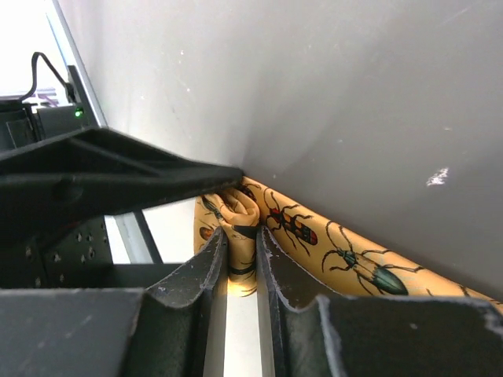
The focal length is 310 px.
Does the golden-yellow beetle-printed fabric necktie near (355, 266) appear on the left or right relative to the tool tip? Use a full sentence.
With respect to the fingers, the golden-yellow beetle-printed fabric necktie near (355, 266) is located on the right.
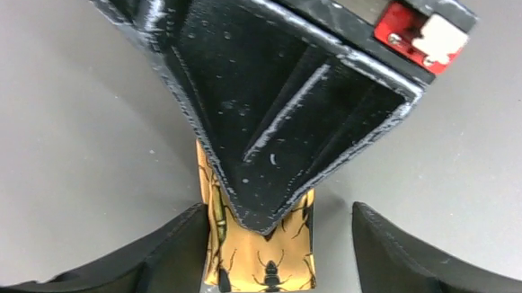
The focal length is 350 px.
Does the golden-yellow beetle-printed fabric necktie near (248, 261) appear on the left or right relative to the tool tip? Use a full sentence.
With respect to the fingers, the golden-yellow beetle-printed fabric necktie near (248, 261) is located on the left.
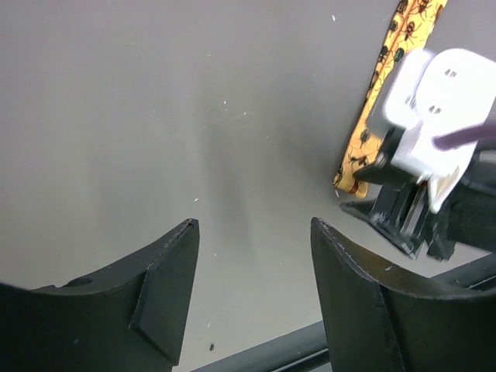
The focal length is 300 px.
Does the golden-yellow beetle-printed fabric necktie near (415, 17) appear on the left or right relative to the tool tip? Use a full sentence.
With respect to the fingers, the golden-yellow beetle-printed fabric necktie near (415, 17) is located on the right.
